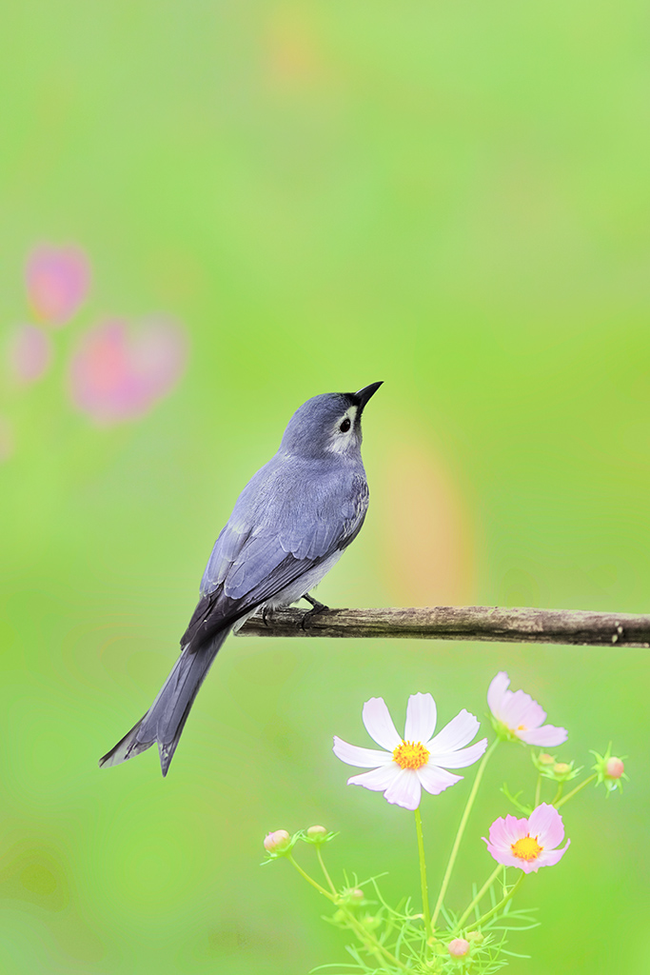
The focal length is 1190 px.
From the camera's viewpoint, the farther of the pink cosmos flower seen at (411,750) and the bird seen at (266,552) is the bird.
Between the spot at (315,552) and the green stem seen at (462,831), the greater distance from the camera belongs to the spot at (315,552).
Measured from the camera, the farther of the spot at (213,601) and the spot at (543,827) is the spot at (213,601).
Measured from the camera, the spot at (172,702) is 66cm away.
